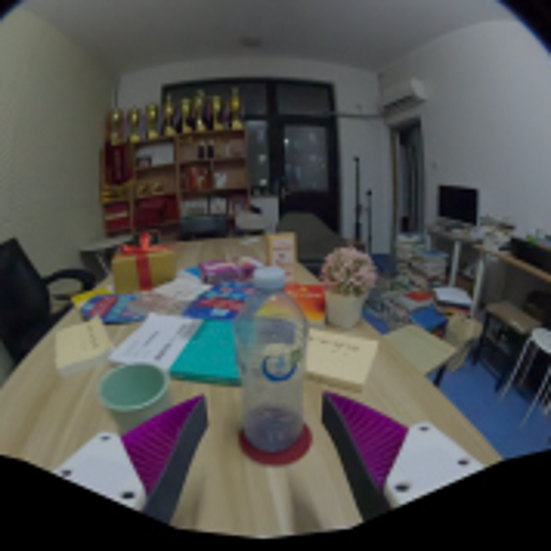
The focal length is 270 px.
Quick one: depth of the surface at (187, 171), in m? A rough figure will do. 2.92 m
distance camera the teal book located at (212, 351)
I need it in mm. 461 mm
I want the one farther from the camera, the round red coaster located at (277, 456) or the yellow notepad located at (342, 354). the yellow notepad
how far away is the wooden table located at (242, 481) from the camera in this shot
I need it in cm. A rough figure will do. 23 cm
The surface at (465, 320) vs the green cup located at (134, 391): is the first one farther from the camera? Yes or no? yes
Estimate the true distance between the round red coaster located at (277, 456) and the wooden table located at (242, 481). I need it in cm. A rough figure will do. 5 cm
